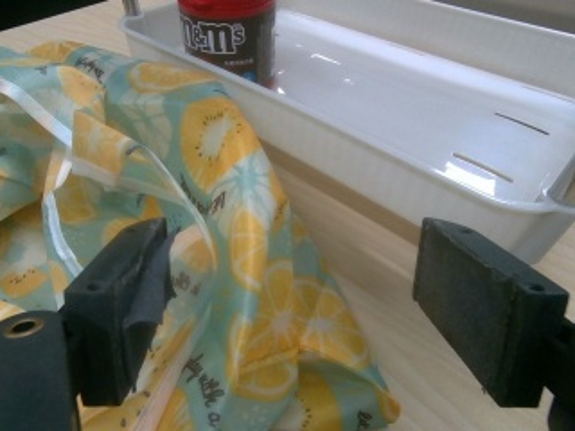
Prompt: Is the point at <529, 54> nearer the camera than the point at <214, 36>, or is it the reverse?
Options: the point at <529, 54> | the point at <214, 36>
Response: the point at <214, 36>

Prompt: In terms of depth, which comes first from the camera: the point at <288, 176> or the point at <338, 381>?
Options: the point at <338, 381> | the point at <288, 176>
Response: the point at <338, 381>

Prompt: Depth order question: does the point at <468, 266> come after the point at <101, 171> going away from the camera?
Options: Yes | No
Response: No

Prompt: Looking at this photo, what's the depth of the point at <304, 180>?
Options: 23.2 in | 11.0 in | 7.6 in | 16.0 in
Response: 11.0 in

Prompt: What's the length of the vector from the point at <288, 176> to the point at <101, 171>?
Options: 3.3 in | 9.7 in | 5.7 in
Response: 5.7 in

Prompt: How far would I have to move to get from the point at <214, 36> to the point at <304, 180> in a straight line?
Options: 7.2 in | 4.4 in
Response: 4.4 in

